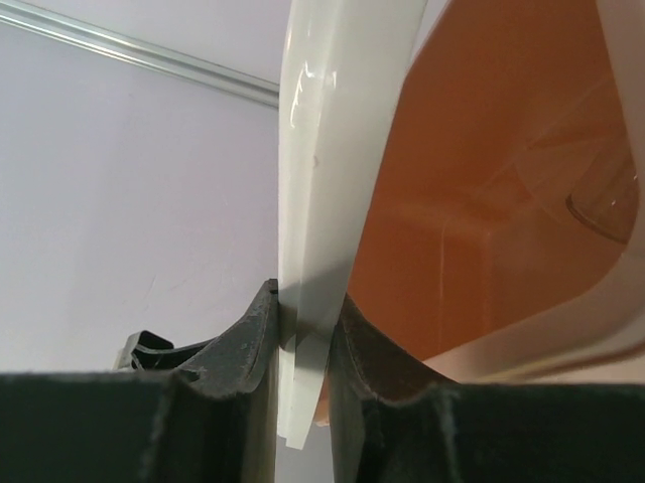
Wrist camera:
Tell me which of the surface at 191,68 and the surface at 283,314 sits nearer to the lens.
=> the surface at 283,314
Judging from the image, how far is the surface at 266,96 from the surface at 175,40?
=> ~0.148 m
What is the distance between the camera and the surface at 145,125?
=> ~0.635 m
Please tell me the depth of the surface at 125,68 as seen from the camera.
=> ~0.634 m
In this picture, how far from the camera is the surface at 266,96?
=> ~0.654 m
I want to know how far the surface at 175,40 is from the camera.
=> ~0.611 m
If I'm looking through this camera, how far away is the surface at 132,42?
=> ~0.626 m
